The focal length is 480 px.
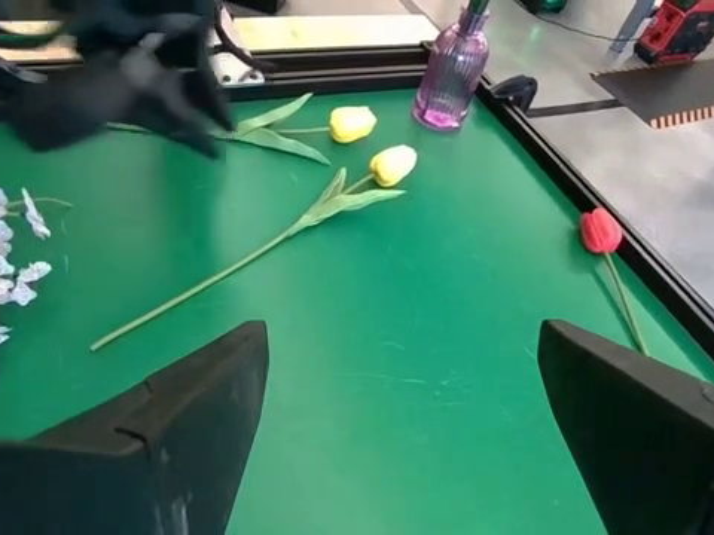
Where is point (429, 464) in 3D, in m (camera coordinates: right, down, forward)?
(0.048, 0.132, 0.322)

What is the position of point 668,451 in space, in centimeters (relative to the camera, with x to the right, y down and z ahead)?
(4.5, 2.6, 6.9)

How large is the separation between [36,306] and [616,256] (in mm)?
519

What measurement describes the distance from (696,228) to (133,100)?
233.4 centimetres

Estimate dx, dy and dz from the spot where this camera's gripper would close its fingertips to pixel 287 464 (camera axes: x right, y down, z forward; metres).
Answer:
(-0.054, 0.107, 0.196)

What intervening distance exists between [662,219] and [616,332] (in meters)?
1.905

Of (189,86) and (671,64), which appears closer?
(189,86)

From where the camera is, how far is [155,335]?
34.3 cm

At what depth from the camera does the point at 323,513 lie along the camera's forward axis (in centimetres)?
29.1

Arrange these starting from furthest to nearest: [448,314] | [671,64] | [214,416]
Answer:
1. [671,64]
2. [448,314]
3. [214,416]

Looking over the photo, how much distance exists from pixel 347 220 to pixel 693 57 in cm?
373.4

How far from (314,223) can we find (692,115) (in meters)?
3.002

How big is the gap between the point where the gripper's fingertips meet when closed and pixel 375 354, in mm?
262

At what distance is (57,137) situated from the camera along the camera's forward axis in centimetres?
25.9

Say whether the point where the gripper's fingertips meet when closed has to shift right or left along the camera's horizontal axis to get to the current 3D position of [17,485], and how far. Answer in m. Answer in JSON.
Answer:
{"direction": "left", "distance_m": 0.037}

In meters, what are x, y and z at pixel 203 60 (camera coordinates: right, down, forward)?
(-0.108, -0.146, 0.334)

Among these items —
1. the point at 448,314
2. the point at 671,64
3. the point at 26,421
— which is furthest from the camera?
the point at 671,64

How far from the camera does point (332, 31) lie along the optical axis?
26.92 inches

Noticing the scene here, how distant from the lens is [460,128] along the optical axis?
1.920ft

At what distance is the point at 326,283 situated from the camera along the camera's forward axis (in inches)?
15.74

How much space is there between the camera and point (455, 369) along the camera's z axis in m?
0.372

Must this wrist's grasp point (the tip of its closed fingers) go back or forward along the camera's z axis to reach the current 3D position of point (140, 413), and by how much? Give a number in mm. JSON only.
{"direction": "back", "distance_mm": 46}

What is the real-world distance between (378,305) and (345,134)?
20.5 centimetres

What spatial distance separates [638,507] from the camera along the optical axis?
75 millimetres

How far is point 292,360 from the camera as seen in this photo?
0.350 m

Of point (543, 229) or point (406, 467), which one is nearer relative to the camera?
point (406, 467)

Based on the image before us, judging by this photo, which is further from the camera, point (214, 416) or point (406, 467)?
point (406, 467)
